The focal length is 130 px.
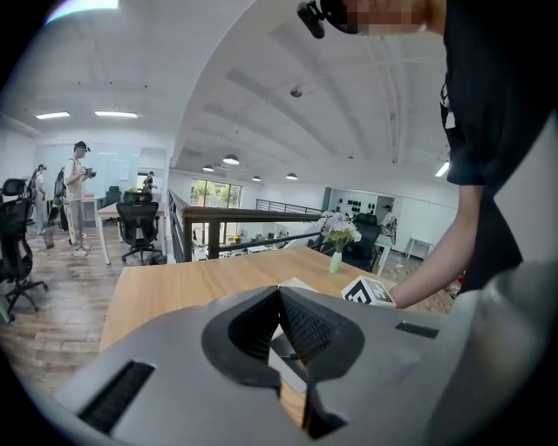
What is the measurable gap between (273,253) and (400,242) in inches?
202.37

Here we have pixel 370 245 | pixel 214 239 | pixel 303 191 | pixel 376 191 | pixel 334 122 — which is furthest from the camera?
pixel 303 191

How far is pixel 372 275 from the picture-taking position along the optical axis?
71.4 cm

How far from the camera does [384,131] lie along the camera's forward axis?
258.2cm

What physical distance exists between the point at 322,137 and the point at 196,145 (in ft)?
16.494

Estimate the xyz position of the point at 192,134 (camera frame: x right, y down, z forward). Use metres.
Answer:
(-3.181, -3.287, 3.834)

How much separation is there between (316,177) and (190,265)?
6.046m

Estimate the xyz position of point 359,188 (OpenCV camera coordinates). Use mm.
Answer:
(3215, -1366, 4650)

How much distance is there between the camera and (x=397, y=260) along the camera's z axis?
3.143 meters

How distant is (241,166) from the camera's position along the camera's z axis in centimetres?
622.3

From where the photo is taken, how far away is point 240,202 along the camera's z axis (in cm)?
643.8

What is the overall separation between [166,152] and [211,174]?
2313 millimetres

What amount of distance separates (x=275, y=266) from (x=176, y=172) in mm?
6217

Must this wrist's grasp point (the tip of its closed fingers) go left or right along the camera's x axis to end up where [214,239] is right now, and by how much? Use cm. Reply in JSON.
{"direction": "left", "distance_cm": 37.6}

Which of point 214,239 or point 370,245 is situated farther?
point 370,245

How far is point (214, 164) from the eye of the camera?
554.6 centimetres

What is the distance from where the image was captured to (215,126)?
11.812 feet

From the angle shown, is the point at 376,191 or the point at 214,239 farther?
the point at 376,191

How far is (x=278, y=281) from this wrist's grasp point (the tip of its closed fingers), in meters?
0.503

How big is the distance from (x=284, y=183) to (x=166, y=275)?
263.05 inches

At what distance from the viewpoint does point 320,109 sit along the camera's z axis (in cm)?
263.2

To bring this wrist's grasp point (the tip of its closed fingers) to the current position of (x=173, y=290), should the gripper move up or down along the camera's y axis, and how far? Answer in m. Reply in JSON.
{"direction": "down", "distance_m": 0.188}

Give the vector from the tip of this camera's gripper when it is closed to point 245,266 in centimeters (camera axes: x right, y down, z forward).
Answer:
(-17.7, 17.0, 54.3)

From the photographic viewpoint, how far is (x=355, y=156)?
453.2 cm

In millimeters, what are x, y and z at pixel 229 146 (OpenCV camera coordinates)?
(-2064, -3261, 4986)

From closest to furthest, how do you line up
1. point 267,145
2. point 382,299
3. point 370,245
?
point 382,299, point 370,245, point 267,145

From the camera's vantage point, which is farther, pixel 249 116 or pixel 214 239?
pixel 249 116
